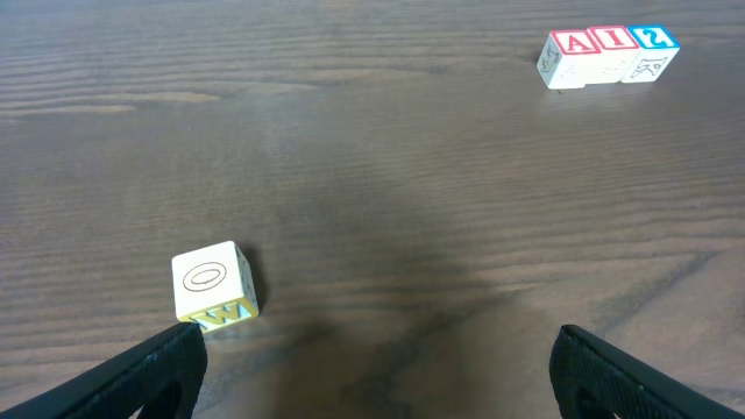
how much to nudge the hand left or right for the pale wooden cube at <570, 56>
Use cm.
right 13.9 centimeters
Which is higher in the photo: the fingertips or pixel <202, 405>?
the fingertips
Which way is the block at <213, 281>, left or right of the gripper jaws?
left
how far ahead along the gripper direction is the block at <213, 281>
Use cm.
6.7 centimeters
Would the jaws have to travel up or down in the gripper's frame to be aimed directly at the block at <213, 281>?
down
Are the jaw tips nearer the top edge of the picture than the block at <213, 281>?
no
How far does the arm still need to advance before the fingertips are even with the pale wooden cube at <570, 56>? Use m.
0.217 meters
